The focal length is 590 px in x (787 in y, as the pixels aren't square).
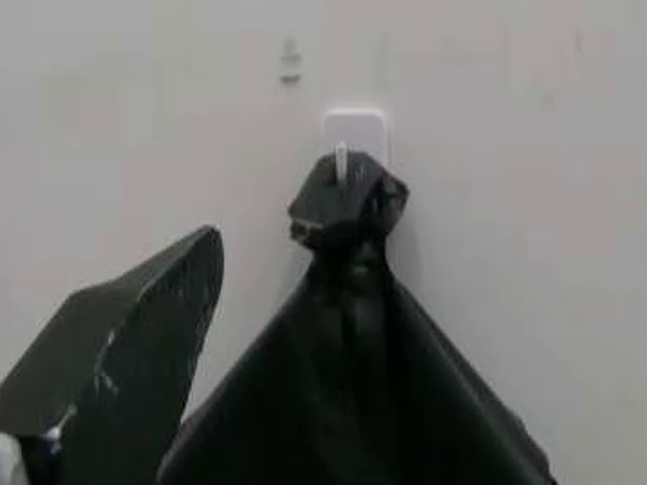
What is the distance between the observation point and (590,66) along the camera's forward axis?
395 millimetres

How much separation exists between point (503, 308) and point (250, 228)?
19.2cm

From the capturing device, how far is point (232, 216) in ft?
1.506

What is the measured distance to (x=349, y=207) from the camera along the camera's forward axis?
376 millimetres

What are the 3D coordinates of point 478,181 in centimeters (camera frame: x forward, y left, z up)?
(41.1, -11.1, 3.3)

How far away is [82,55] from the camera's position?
50.1 cm

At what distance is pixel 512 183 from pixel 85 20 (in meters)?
0.353

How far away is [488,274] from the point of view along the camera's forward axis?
1.329ft

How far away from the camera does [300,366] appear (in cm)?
40.1

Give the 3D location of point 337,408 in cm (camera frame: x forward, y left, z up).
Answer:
(38.9, -1.0, -8.1)

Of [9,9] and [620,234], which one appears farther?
[9,9]

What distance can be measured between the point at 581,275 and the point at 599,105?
9.1 cm

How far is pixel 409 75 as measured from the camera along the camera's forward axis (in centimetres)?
42.9

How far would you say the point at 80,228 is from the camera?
49.2 cm

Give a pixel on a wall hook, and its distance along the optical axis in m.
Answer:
(353, 134), 0.435 m

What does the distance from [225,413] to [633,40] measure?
0.341 meters
